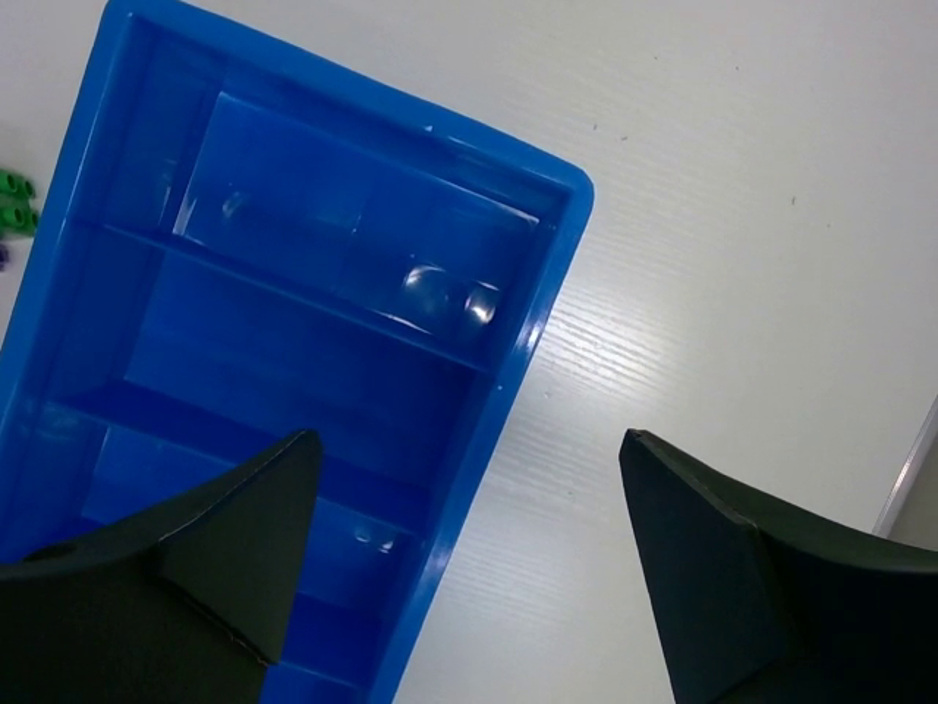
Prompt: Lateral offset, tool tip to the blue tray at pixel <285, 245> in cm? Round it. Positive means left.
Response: +10

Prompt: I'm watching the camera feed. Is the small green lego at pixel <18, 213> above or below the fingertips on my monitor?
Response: above

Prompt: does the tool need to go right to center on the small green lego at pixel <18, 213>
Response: no

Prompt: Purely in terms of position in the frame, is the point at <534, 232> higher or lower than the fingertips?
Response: higher

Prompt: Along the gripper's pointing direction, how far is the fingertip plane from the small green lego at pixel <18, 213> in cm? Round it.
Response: 17

